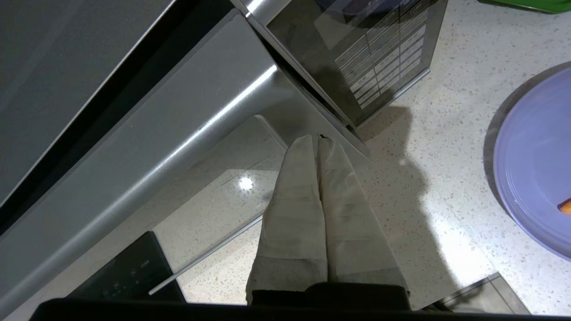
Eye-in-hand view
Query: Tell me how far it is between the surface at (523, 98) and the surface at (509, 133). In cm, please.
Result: 3.5
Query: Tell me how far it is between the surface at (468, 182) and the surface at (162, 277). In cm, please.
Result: 42.7
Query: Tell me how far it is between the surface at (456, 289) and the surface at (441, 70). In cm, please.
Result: 23.6
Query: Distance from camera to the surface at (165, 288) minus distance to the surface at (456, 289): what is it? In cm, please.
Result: 12.8
